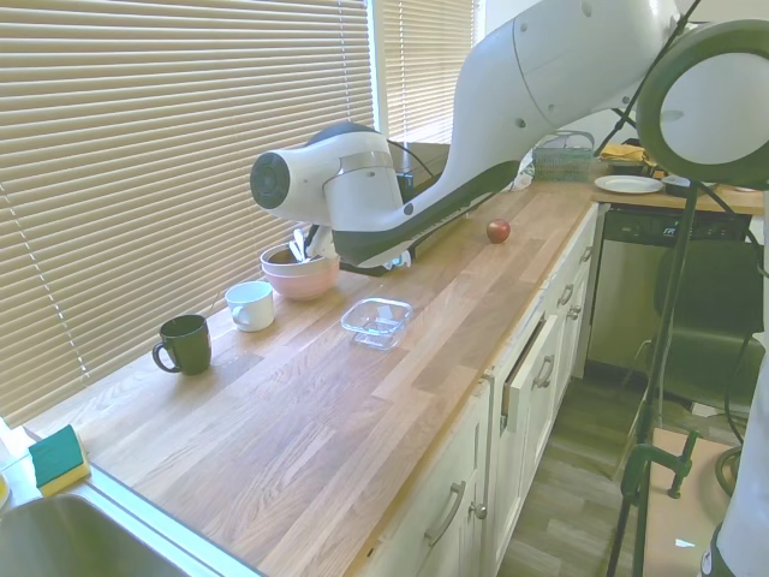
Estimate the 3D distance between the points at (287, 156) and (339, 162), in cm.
6.3
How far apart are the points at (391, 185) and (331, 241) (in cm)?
22.6
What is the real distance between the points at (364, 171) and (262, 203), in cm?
13.6
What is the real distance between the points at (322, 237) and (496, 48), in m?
0.41
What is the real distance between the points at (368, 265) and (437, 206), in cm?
13.7
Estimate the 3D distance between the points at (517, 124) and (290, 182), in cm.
27.2
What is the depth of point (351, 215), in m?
0.58
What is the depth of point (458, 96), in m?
0.46
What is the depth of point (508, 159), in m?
0.47
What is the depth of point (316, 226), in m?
0.74
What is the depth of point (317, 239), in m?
0.76
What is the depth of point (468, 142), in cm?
46.3
